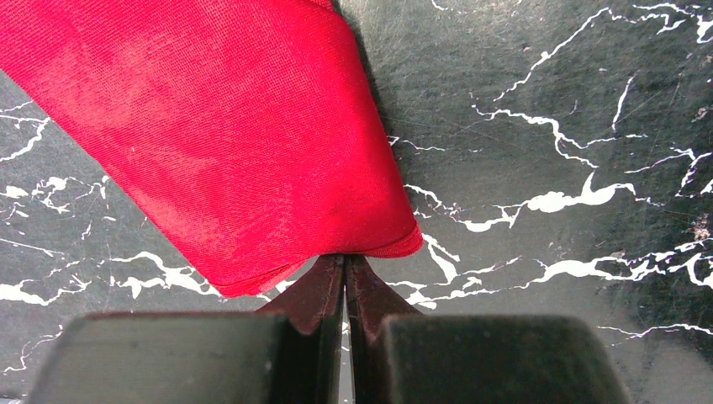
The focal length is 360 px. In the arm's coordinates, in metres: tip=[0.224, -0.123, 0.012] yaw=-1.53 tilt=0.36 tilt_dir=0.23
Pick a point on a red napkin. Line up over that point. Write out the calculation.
Red napkin: pixel (206, 93)
Going straight down, the gripper lands at: (344, 247)
Offset right in the picture ≈ -0.042 m
Offset up in the picture ≈ 0.064 m
Picture right, in the arm's axes = (cos(yaw), sin(yaw)) = (cos(-1.53), sin(-1.53)) = (0.041, -0.999)
Picture up, in the arm's axes = (-sin(yaw), cos(yaw)) = (0.999, 0.041)
Move = offset right × picture right + offset up × picture up = -0.042 × (0.041, -0.999) + 0.064 × (0.999, 0.041) = (0.062, 0.045) m
Goal = tip + move = (0.224, -0.123) + (0.062, 0.045) = (0.286, -0.078) m
Distance to move = √(0.062² + 0.045²) = 0.077 m
Lined up already (within 0.02 m)? 0.077 ≥ 0.02, so no
